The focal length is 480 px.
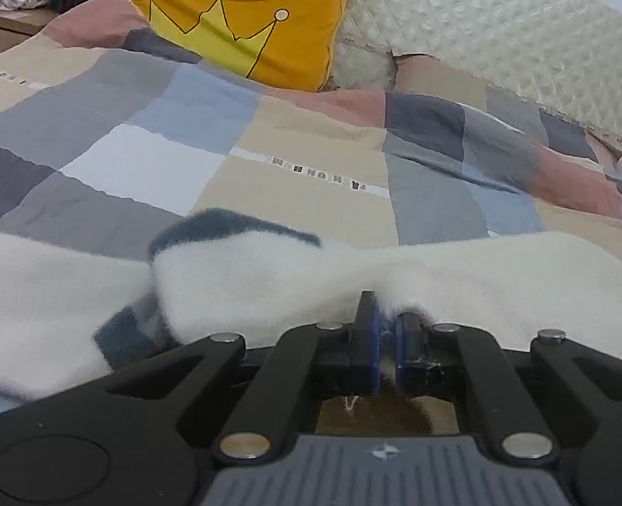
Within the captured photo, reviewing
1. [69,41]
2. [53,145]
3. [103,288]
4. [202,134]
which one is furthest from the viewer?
[69,41]

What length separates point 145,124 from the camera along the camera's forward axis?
0.671 meters

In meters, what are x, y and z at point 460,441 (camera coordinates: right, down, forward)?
(0.020, 0.028, 0.063)

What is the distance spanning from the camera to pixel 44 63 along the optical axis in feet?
2.422

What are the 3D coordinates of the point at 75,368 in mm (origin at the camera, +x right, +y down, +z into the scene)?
(-157, 79, 285)

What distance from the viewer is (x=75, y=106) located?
640 millimetres

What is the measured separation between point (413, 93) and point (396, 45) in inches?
10.32

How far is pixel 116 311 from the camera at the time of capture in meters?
0.359

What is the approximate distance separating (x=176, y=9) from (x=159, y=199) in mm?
707

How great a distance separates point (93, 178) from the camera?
0.510 metres

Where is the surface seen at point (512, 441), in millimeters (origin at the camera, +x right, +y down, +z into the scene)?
(27, 28, 61)

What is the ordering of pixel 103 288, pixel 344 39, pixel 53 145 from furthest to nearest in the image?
pixel 344 39
pixel 53 145
pixel 103 288

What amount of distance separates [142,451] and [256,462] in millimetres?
17

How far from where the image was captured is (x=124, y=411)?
2.86 inches

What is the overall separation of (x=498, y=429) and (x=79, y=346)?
0.310 meters

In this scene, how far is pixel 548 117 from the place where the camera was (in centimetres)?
112.4

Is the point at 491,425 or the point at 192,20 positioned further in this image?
the point at 192,20

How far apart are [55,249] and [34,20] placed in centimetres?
92.7

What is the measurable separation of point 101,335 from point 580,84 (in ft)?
4.315

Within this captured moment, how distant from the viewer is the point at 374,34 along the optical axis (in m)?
1.139

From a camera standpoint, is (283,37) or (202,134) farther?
(283,37)

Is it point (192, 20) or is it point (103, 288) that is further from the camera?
point (192, 20)

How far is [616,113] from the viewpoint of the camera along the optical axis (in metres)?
1.148
